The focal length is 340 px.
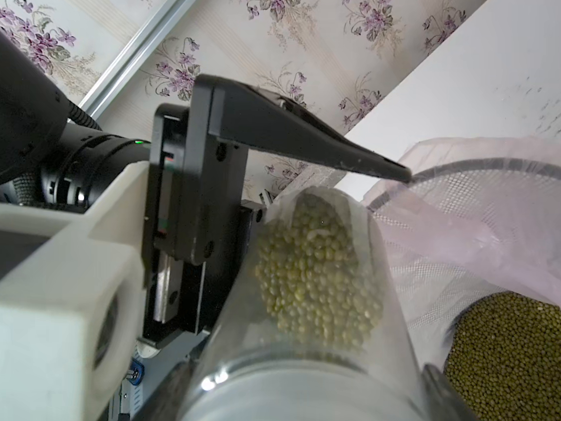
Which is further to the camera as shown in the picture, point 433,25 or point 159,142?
point 433,25

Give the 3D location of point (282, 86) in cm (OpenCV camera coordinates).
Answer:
(0.7, -23.3, 66.7)

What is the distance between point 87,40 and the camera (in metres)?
0.53

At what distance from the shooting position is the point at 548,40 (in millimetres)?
497

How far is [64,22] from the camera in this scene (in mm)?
507

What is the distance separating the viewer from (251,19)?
0.57 metres

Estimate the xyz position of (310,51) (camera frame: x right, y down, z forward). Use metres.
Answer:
(0.060, -0.287, 0.635)

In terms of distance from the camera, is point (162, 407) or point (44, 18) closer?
point (162, 407)

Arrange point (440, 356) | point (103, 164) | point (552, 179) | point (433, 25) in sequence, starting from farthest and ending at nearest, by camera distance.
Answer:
point (433, 25), point (440, 356), point (552, 179), point (103, 164)

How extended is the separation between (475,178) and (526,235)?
6.3 cm

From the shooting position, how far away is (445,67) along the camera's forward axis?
1.987 feet

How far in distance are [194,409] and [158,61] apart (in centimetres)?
60.4

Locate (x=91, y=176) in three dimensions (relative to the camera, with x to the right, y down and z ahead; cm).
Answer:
(-8.4, -1.5, 15.8)

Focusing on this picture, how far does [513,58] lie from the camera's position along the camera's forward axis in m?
0.52

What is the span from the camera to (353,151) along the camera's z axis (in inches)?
5.06

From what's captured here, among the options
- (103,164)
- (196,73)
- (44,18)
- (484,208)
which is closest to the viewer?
(103,164)

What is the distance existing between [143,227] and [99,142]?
6.6 centimetres

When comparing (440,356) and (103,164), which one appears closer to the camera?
(103,164)

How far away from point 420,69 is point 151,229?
2.188 feet

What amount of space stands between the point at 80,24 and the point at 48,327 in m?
0.58

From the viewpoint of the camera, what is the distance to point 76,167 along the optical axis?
16.0 centimetres

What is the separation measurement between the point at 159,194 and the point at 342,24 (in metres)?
0.61

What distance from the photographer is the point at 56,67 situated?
543 millimetres
